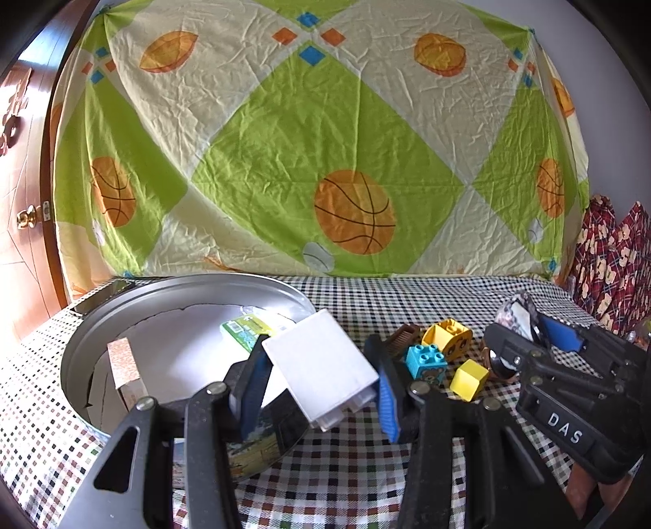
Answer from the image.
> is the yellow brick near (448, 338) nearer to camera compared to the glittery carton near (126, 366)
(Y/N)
N
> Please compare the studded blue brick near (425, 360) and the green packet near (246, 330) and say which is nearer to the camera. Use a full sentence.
In the comparison between the studded blue brick near (425, 360) and the green packet near (246, 330), the closer to the camera is the studded blue brick.
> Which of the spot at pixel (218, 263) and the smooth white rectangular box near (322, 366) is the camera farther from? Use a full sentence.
Comparing how far the spot at pixel (218, 263) and the smooth white rectangular box near (322, 366) are from the camera, the farther is the spot at pixel (218, 263).
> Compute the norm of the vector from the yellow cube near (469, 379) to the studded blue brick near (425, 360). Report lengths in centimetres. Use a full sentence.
Measured in 3D, the distance from the yellow cube near (469, 379) to the studded blue brick near (425, 360) is 5.3 cm.
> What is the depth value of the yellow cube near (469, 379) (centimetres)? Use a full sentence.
Looking through the camera, the yellow cube near (469, 379) is about 19.1 cm away.
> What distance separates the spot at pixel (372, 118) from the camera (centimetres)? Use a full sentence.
By my estimate, the spot at pixel (372, 118) is 36.6 cm from the camera.
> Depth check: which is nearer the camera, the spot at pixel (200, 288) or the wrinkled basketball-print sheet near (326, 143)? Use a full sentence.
When the spot at pixel (200, 288) and the wrinkled basketball-print sheet near (326, 143) are compared by distance to the camera, the closer is the spot at pixel (200, 288).
